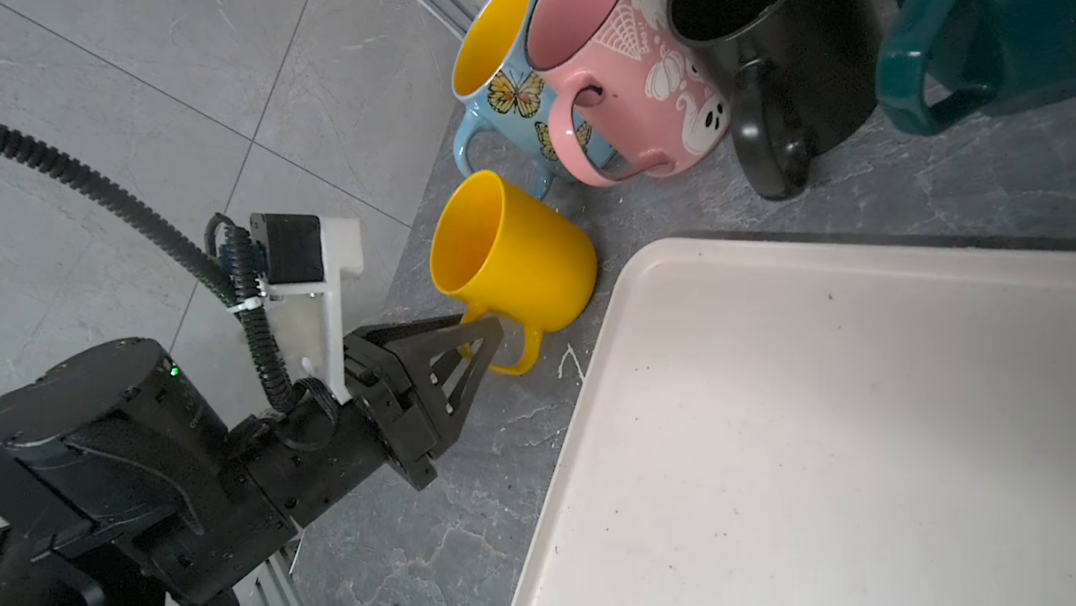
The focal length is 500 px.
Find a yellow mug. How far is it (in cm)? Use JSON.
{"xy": [510, 258], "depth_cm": 31.4}
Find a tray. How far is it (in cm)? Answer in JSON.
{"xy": [939, 454], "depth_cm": 20.6}
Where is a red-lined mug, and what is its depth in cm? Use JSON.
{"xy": [605, 49], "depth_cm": 26.1}
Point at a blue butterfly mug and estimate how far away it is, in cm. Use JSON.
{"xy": [506, 96], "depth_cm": 34.1}
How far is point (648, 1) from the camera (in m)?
0.256
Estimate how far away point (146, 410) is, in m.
0.196
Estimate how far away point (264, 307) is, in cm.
22.3
